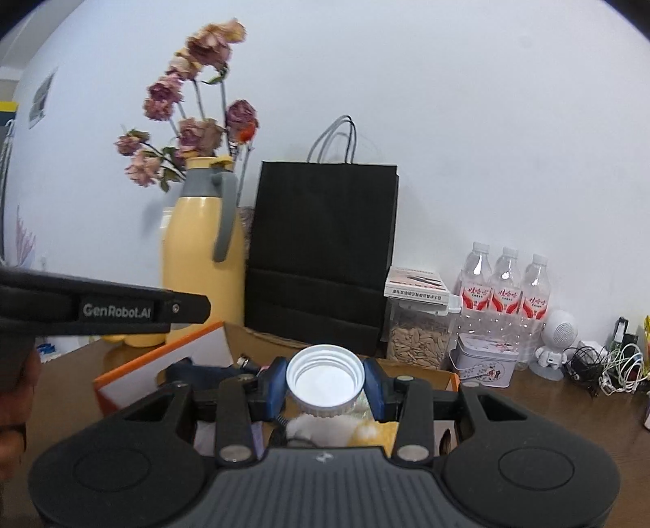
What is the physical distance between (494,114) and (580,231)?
0.977 feet

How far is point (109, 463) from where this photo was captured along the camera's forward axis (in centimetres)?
4.2

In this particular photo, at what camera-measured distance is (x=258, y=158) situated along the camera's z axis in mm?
617

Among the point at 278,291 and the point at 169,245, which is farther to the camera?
the point at 278,291

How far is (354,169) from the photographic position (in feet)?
1.513

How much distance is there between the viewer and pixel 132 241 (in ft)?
2.568

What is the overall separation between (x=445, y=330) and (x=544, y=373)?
0.265 metres

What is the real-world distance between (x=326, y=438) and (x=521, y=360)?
456mm

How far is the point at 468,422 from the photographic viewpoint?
0.069m

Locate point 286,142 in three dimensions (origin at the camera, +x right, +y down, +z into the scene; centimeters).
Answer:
(-8.4, -32.5, 59.3)

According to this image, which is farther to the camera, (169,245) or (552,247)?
(552,247)

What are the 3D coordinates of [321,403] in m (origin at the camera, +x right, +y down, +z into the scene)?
(-0.002, 0.046, 0.121)

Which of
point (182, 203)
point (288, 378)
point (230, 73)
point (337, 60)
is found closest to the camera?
point (288, 378)

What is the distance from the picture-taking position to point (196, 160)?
397mm

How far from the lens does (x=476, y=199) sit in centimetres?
51.0

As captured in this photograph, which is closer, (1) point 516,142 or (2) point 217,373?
(2) point 217,373

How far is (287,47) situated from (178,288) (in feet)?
1.987

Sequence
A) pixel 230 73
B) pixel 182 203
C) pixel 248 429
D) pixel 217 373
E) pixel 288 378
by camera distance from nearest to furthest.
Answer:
pixel 248 429, pixel 288 378, pixel 217 373, pixel 182 203, pixel 230 73

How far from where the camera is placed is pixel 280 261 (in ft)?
1.750

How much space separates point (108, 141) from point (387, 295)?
1.054 metres

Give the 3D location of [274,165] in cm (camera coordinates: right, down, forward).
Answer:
(-9.3, -23.2, 50.9)

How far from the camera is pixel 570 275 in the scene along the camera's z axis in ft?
1.551

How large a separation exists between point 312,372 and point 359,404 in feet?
0.629
